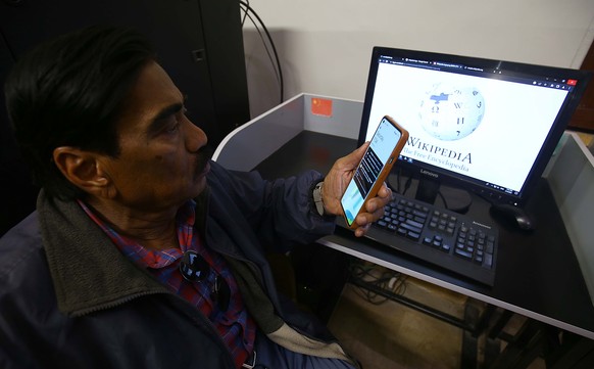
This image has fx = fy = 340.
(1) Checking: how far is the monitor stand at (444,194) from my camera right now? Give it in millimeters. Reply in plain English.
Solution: About 1028 mm from the camera.
